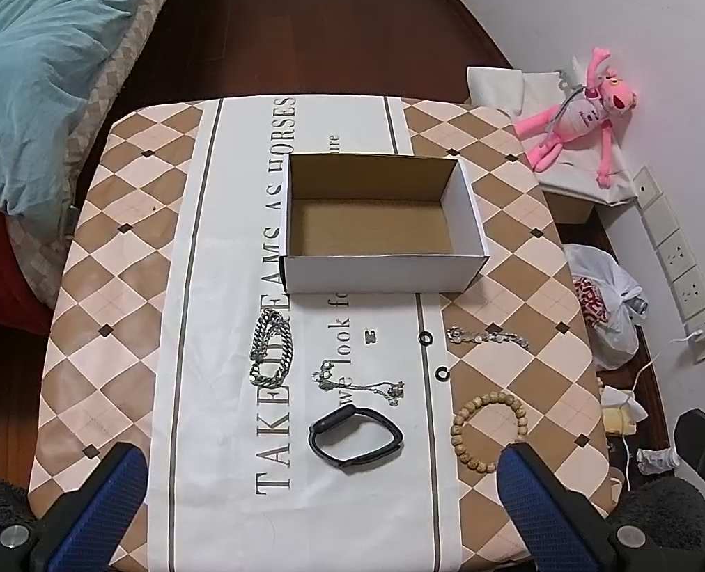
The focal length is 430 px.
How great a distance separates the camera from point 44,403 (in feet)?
1.05

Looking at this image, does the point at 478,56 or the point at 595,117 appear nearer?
the point at 595,117

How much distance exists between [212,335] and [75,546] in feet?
1.05

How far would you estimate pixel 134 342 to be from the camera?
363mm

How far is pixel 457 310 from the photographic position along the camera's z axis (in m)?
0.41

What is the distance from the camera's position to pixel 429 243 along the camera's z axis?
0.44 m

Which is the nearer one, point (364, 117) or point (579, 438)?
point (579, 438)

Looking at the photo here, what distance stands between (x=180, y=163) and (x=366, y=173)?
0.738 ft

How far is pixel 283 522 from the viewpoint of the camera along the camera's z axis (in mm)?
306

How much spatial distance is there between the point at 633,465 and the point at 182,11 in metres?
2.21

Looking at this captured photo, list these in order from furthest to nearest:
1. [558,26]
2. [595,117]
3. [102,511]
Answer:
[558,26] → [595,117] → [102,511]

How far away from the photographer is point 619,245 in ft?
3.00

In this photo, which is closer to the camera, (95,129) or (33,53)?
(33,53)

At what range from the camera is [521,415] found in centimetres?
36.3

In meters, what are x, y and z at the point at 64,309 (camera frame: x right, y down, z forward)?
(-0.296, 0.019, 0.369)

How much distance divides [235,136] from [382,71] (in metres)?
1.01

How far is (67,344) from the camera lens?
0.35m

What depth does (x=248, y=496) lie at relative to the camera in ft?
1.03

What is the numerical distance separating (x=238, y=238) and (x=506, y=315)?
28.4cm

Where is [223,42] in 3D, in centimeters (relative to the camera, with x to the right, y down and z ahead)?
(-45.2, -90.8, 134.1)

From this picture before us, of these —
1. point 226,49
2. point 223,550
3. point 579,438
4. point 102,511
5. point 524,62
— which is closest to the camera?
point 102,511

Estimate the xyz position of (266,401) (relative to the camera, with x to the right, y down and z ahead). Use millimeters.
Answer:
(-73, 99, 353)

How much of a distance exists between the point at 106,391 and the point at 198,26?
161.2cm
